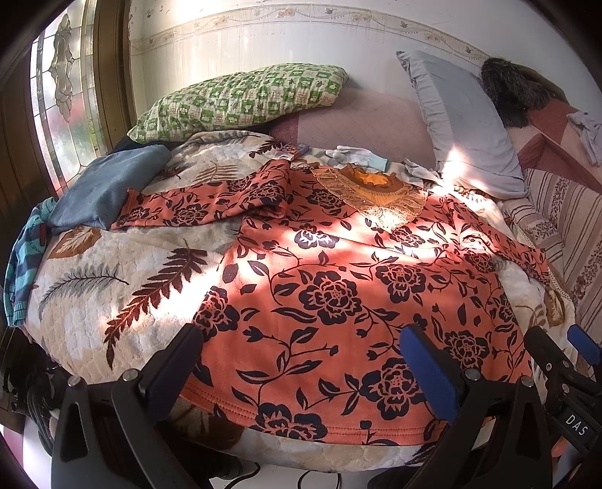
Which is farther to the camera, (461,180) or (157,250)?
(461,180)

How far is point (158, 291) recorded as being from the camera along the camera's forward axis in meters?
0.26

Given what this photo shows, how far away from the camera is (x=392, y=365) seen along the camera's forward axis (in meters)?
0.22

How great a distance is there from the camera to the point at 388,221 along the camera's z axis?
0.41 m

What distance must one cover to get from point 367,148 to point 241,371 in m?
0.64

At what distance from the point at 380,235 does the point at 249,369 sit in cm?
29.4

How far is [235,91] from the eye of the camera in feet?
1.68

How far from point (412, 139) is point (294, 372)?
68.3 cm

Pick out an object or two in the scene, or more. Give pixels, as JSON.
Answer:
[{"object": "gold lace collar", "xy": [373, 196]}]

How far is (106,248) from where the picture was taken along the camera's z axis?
0.30 metres

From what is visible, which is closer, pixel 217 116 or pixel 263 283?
pixel 263 283

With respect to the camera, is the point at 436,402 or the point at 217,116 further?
the point at 217,116

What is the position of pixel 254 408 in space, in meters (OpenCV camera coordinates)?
(-0.043, 0.141, 0.183)

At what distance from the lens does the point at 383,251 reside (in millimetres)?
338

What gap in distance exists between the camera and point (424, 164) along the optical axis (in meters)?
0.57

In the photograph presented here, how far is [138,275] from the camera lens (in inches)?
10.78

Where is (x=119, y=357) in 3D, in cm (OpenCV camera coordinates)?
(-21.6, 11.8, 19.6)

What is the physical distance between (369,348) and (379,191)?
14.39 inches
